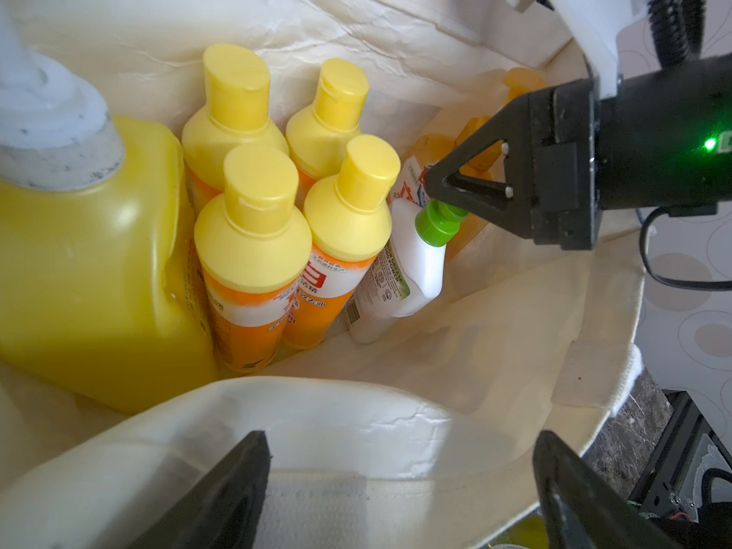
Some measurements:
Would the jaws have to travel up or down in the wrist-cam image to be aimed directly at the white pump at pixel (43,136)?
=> up
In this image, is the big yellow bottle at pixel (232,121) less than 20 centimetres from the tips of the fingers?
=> yep
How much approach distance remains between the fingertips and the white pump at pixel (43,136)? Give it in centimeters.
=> 3.2
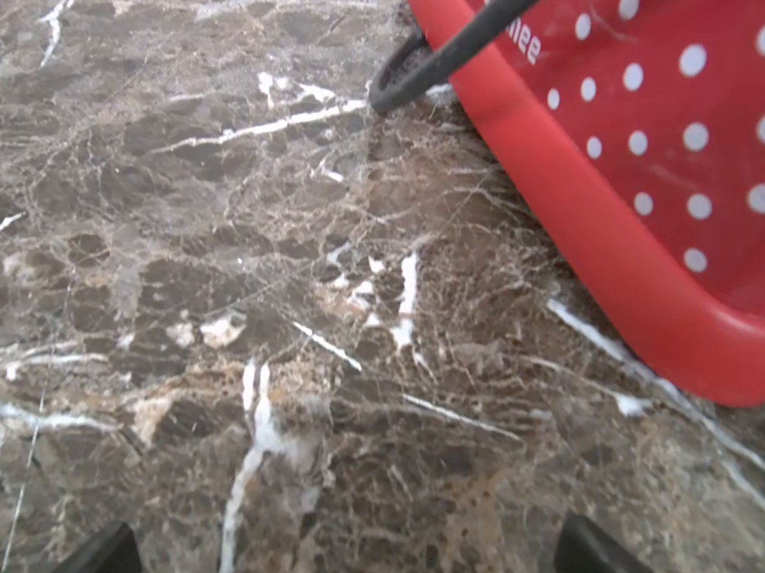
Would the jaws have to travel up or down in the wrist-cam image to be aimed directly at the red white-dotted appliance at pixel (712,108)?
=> up
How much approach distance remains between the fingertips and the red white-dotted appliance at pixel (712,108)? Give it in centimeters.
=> 4.9
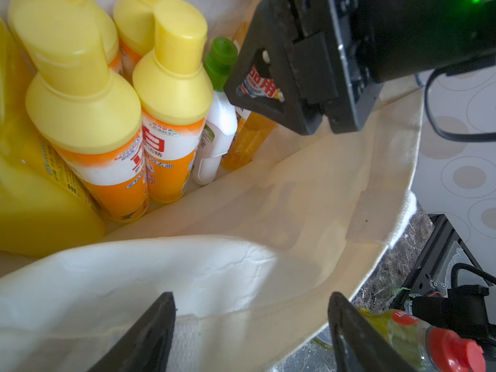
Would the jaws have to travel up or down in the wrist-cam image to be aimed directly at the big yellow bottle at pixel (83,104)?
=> up
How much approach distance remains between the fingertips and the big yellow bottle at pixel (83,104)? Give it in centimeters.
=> 4.5
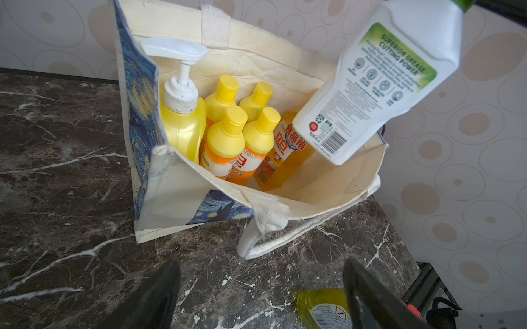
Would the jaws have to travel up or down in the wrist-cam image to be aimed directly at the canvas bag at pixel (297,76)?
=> up
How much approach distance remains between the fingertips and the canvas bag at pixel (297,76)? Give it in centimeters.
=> 27.5
